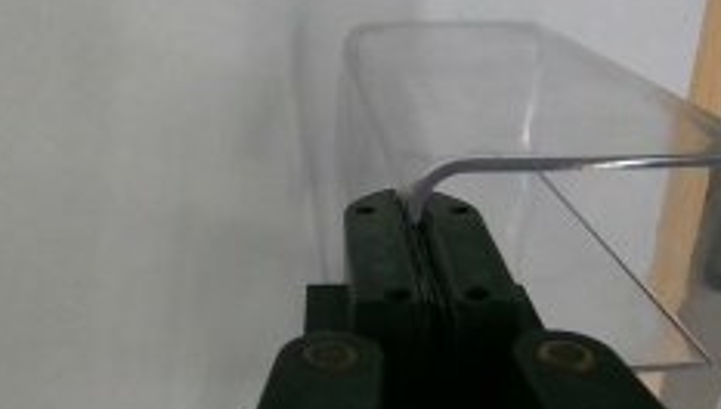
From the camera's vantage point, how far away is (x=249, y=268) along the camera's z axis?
0.205 metres

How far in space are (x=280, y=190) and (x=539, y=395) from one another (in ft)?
0.486

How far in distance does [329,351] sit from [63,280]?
12.1cm

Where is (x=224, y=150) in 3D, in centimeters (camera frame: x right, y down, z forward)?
(-3.9, -1.5, 19.2)

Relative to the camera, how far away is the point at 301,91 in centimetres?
20.4

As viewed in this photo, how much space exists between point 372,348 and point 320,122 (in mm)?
143

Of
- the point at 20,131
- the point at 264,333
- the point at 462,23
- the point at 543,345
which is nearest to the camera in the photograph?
the point at 543,345

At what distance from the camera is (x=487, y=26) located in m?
0.250

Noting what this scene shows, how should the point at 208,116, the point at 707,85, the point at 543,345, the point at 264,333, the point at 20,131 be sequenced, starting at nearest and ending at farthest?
the point at 543,345
the point at 20,131
the point at 208,116
the point at 264,333
the point at 707,85

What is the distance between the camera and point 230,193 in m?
0.196

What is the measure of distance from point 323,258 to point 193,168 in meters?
0.055

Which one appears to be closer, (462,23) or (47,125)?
(47,125)

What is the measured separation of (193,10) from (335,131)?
0.191 ft

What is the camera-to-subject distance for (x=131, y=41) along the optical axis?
0.170 meters

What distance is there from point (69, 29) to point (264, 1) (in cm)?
5.5

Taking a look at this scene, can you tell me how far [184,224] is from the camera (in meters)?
0.188

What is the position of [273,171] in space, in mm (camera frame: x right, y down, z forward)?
(-26, -10, 203)

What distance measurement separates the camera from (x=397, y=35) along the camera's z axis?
0.222 meters

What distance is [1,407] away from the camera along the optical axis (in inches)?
6.54

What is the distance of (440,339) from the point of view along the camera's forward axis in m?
0.085

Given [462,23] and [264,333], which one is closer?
[264,333]

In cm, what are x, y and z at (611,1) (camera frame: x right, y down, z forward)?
(10.9, -8.9, 29.5)

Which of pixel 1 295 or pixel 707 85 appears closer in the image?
pixel 1 295
